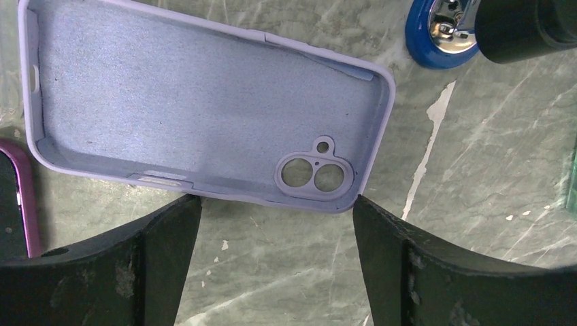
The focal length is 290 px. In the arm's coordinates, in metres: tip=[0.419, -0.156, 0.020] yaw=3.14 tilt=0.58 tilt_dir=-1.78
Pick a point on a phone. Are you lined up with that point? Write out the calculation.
Phone: at (18, 223)
Where the gripper would land: (275, 198)
Gap right in the picture ≈ -0.121 m
Gap up in the picture ≈ -0.006 m
Picture right, in the arm's axes = (cos(yaw), sin(yaw)) = (cos(3.14), sin(3.14)) = (-1.000, 0.002)
Picture up, in the arm's axes = (-sin(yaw), cos(yaw)) = (-0.002, -1.000)
Move = gap right · picture right + gap up · picture up = -0.121 · (-1.000, 0.002) + (-0.006) · (-0.002, -1.000) = (0.121, 0.006) m
Goal = tip + move = (0.419, -0.156) + (0.121, 0.006) = (0.540, -0.150) m
Distance to move = √(0.121² + 0.006²) = 0.121 m
Lined up (within 0.02 m)? 0.121 ≥ 0.02, so no
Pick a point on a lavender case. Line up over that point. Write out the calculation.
Lavender case: at (183, 103)
Where the gripper would land: (275, 198)
Gap right in the picture ≈ -0.041 m
Gap up in the picture ≈ 0.048 m
Picture right, in the arm's axes = (cos(yaw), sin(yaw)) = (cos(3.14), sin(3.14)) = (-1.000, 0.002)
Picture up, in the arm's axes = (-sin(yaw), cos(yaw)) = (-0.002, -1.000)
Move = gap right · picture right + gap up · picture up = -0.041 · (-1.000, 0.002) + 0.048 · (-0.002, -1.000) = (0.041, -0.048) m
Goal = tip + move = (0.419, -0.156) + (0.041, -0.048) = (0.460, -0.204) m
Distance to move = √(0.041² + (-0.048)²) = 0.063 m
Lined up already (within 0.02 m)? 0.063 ≥ 0.02, so no
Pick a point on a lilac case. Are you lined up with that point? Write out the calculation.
Lilac case: at (22, 193)
Where the gripper would land: (275, 198)
Gap right in the picture ≈ -0.116 m
Gap up in the picture ≈ 0.009 m
Picture right, in the arm's axes = (cos(yaw), sin(yaw)) = (cos(3.14), sin(3.14)) = (-1.000, 0.002)
Picture up, in the arm's axes = (-sin(yaw), cos(yaw)) = (-0.002, -1.000)
Move = gap right · picture right + gap up · picture up = -0.116 · (-1.000, 0.002) + 0.009 · (-0.002, -1.000) = (0.116, -0.009) m
Goal = tip + move = (0.419, -0.156) + (0.116, -0.009) = (0.535, -0.165) m
Distance to move = √(0.116² + (-0.009)²) = 0.116 m
Lined up (within 0.02 m)? 0.116 ≥ 0.02, so no
